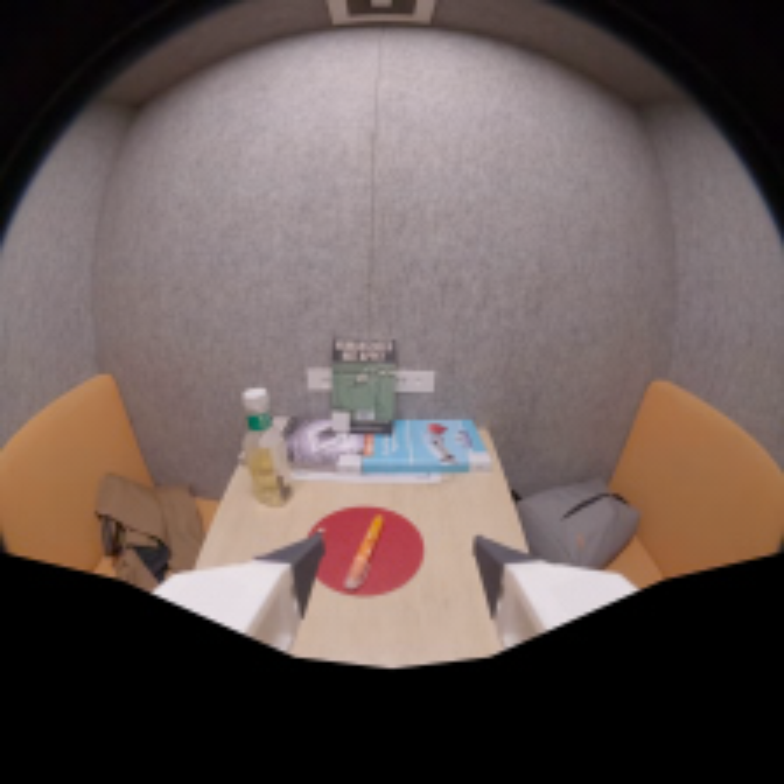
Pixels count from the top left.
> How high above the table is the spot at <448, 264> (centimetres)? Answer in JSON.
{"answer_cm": 39.3}
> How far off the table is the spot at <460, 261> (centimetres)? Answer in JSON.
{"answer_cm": 40.2}
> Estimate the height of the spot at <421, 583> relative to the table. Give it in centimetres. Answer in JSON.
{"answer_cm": 0.0}
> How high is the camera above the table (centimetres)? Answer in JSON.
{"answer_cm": 36.7}
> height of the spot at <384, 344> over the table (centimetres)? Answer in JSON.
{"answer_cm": 21.6}
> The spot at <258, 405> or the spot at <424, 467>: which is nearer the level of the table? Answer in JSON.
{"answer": "spot at <424, 467>"}
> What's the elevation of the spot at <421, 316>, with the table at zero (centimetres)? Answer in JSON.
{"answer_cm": 27.5}
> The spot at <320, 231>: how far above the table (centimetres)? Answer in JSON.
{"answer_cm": 46.7}
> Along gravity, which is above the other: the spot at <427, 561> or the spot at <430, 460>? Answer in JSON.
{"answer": "spot at <430, 460>"}
